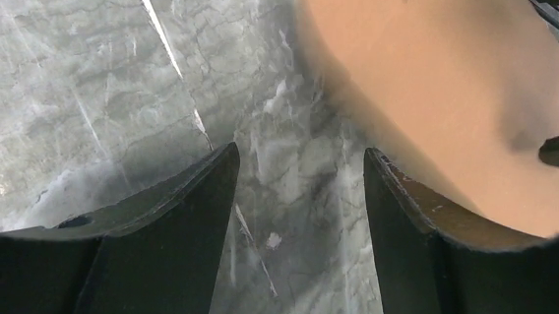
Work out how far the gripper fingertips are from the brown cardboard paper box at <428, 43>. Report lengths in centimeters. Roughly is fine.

7 centimeters.

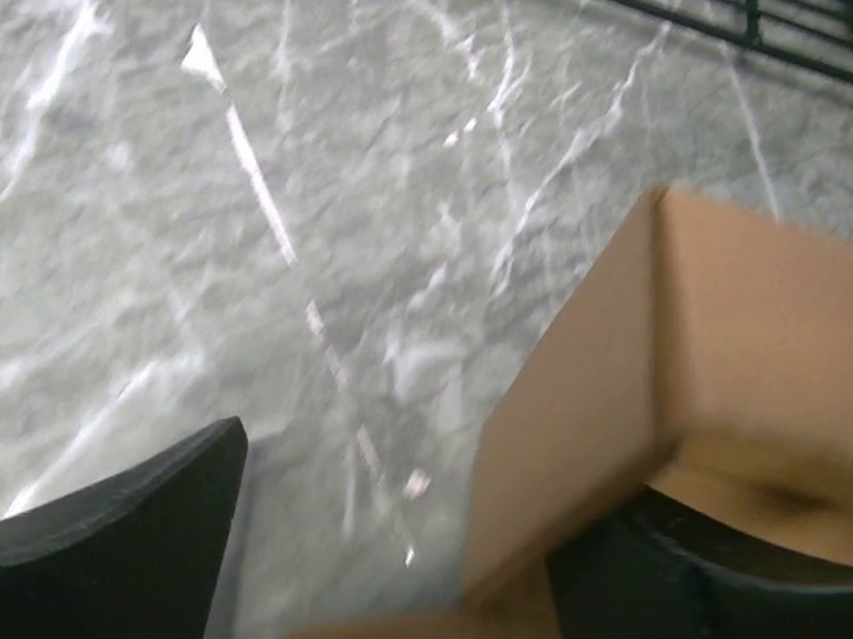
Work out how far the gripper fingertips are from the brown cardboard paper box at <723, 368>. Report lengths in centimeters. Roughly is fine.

8 centimeters.

